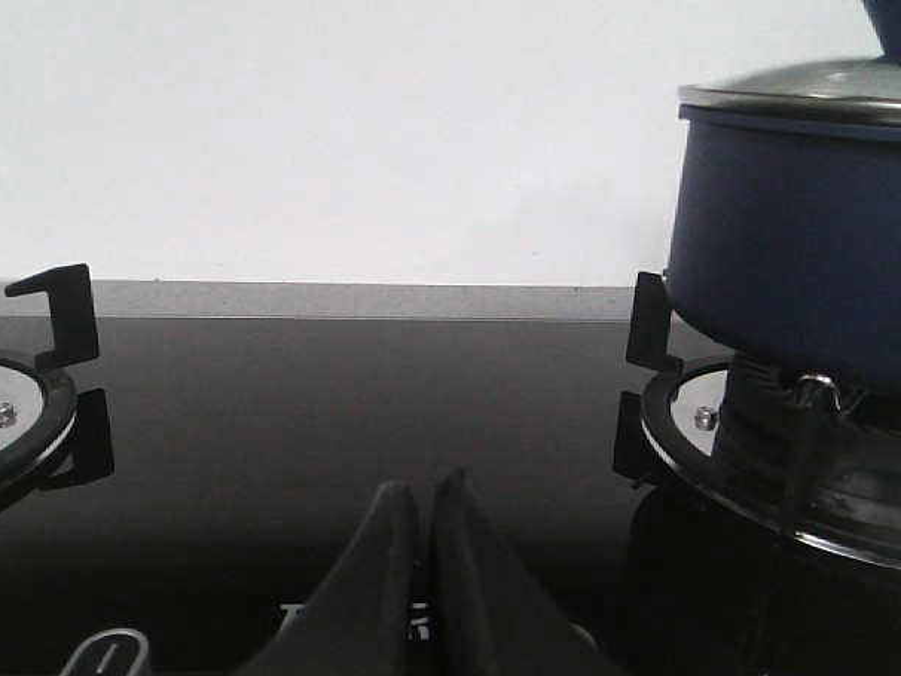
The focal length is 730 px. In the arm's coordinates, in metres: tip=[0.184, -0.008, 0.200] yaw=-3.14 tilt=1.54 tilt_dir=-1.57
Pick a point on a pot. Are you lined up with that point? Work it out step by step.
Pot: pixel (791, 254)
Where the gripper would land if it went straight down: below the image
Gap right in the image ≈ 0.125 m
Gap up in the image ≈ 0.145 m
Image right, in the arm's axes = (cos(yaw), sin(yaw)) = (cos(-3.14), sin(-3.14)) = (-1.000, -0.002)
Image up, in the arm's axes = (-sin(yaw), cos(yaw)) = (0.002, -1.000)
Move = gap right × image right + gap up × image up = 0.125 × (-1.000, -0.002) + 0.145 × (0.002, -1.000) = (-0.125, -0.145) m
Target = tip + move = (0.184, -0.008) + (-0.125, -0.145) = (0.059, -0.153) m
Distance to move = √((-0.125)² + (-0.145)²) = 0.191 m
Lined up (within 0.02 m)? 0.191 ≥ 0.02, so no
